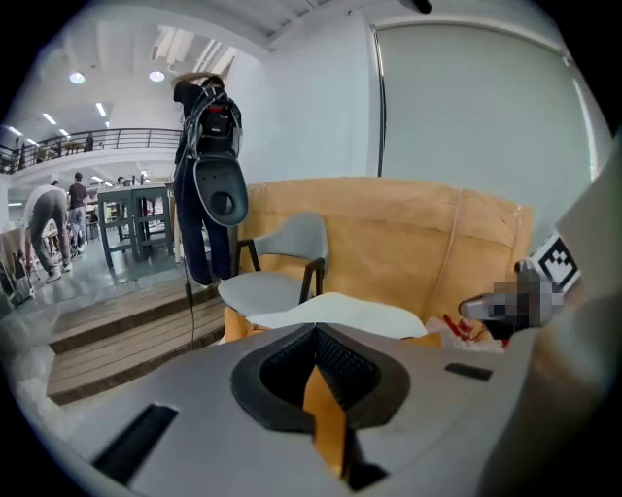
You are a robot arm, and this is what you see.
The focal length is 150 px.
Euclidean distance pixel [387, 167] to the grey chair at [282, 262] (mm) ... 993
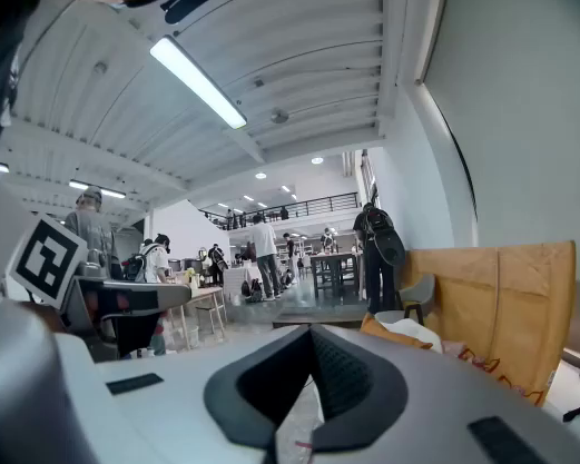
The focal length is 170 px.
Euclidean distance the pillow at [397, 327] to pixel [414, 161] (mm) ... 1522
